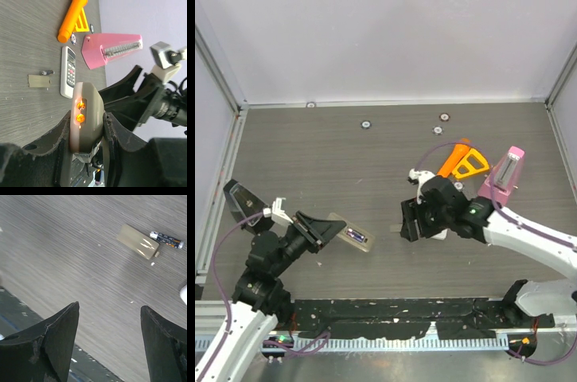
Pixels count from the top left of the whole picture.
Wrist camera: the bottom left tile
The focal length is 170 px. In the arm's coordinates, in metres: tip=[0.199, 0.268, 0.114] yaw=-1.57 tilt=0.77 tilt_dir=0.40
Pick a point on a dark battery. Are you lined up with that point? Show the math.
Dark battery: at (166, 238)
Where the gripper would land if lowered vertically: (134, 288)
Error right in the picture: about 0.040 m
Error up in the picture: about 0.067 m
Picture right, in the arm's axes = (cos(yaw), sin(yaw)) = (cos(-1.57), sin(-1.57)) = (0.001, -1.000)
Picture up, in the arm's axes = (-sin(yaw), cos(yaw)) = (1.000, 0.001)
Move = error right * picture right + error up * picture up = 0.040 * (0.001, -1.000) + 0.067 * (1.000, 0.001) = (0.067, -0.040) m
New position = tip + move = (0.199, 0.268) + (0.067, -0.040) = (0.266, 0.228) m
Length of the move = sqrt(0.067^2 + (-0.040)^2) = 0.078 m
Lined up (within 0.02 m)? 0.078 >= 0.02, so no
